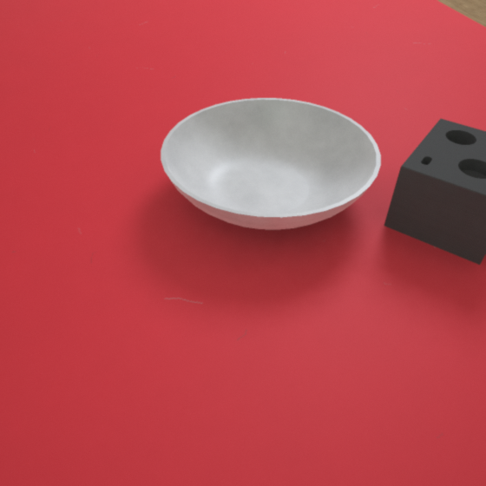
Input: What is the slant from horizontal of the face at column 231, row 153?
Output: 31°
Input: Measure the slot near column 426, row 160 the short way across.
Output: 0.6 cm
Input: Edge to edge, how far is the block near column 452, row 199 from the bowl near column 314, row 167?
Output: 1.4 cm
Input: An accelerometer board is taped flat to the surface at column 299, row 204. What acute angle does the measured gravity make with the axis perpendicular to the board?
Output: 1°
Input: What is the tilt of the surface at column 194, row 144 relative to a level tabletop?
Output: 50°
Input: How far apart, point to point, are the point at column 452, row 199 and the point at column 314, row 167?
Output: 12.5 cm
